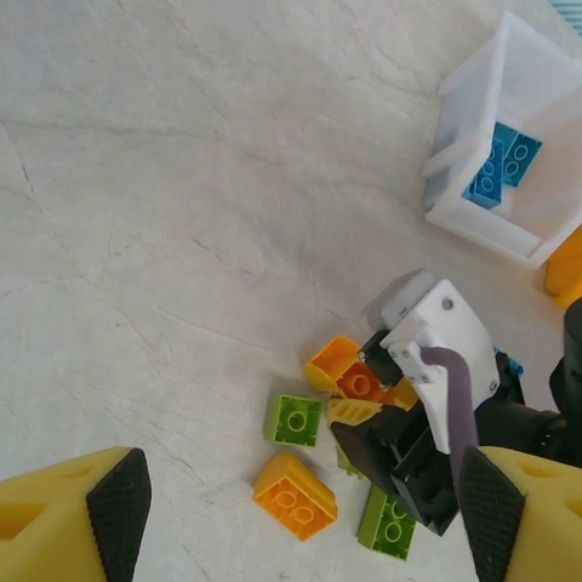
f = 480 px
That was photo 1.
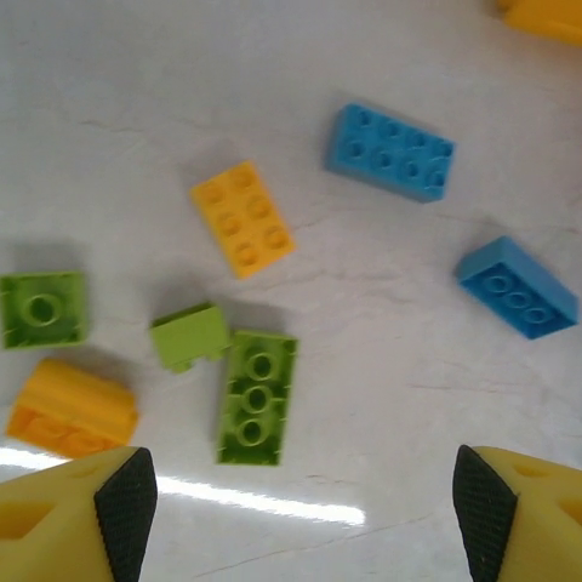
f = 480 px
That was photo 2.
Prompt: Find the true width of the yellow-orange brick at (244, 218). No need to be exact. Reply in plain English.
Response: About 3 cm.

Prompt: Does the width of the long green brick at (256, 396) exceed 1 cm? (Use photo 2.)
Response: yes

